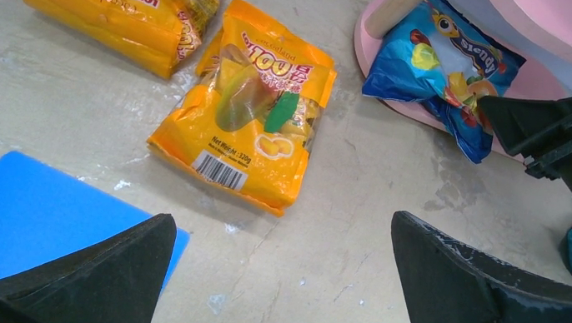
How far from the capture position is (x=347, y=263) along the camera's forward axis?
375mm

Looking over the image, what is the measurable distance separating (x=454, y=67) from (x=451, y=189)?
0.503ft

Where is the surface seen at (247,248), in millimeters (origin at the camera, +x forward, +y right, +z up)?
(342, -36, -82)

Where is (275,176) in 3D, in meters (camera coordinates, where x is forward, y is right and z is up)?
(0.301, -0.008, -0.013)

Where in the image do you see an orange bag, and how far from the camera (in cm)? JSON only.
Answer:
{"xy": [248, 118], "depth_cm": 30.4}

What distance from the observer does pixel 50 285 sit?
3.05 inches

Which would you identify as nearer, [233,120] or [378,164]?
[233,120]

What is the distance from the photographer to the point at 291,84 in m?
0.337

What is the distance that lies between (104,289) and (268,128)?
0.224 meters

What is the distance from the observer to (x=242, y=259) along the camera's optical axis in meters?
0.338

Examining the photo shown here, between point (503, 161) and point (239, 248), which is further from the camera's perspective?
point (503, 161)

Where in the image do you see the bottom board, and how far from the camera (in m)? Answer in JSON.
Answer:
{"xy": [537, 89], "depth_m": 0.526}

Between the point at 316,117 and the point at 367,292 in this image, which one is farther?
the point at 367,292

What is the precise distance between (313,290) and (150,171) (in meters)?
0.193

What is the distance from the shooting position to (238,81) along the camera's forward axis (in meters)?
0.308

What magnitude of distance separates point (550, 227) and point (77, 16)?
0.636 metres

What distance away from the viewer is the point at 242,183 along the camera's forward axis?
29.8cm

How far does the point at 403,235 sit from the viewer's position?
129 mm

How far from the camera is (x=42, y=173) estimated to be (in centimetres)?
29.8
